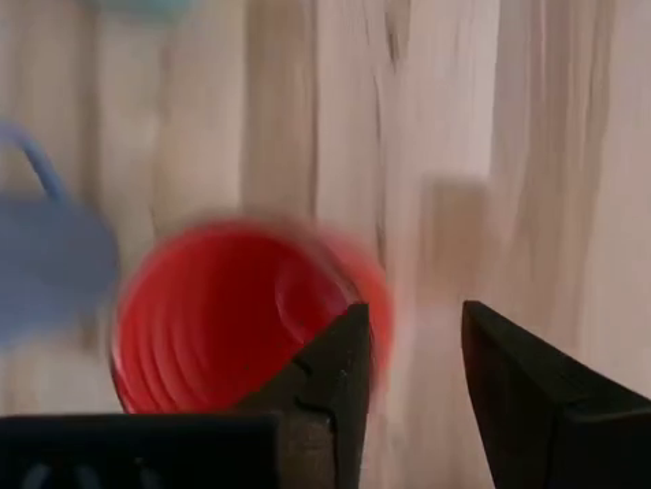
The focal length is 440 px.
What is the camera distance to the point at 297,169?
0.240 metres

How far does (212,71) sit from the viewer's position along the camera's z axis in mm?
250

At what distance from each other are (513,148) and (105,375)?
10.44 inches

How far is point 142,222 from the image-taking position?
26.7 cm

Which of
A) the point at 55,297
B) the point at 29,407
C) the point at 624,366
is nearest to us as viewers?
the point at 624,366

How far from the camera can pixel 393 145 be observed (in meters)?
0.225

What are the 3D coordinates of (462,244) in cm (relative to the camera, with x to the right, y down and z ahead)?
(7.0, 0.0, 21.8)

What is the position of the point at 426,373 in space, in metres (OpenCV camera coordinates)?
(0.053, 0.067, 0.227)

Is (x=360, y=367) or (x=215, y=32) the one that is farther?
(x=215, y=32)

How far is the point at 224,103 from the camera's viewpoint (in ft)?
0.817

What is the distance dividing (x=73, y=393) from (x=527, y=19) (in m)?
0.331

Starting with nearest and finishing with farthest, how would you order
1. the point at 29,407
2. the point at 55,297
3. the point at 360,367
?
1. the point at 360,367
2. the point at 55,297
3. the point at 29,407

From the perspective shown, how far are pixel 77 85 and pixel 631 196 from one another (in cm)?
30.6

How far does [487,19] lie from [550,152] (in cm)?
7.2

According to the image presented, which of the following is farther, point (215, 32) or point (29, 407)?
point (29, 407)

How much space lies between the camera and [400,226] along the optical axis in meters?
0.226

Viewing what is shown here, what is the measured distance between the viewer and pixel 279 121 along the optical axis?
9.49 inches

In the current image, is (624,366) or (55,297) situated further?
(55,297)

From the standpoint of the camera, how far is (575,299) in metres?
0.204

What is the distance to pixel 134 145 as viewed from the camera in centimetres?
26.6

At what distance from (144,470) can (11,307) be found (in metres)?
0.212

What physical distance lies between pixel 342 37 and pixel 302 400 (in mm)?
211

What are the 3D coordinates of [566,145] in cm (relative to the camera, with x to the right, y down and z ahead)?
(11.6, -4.8, 20.1)
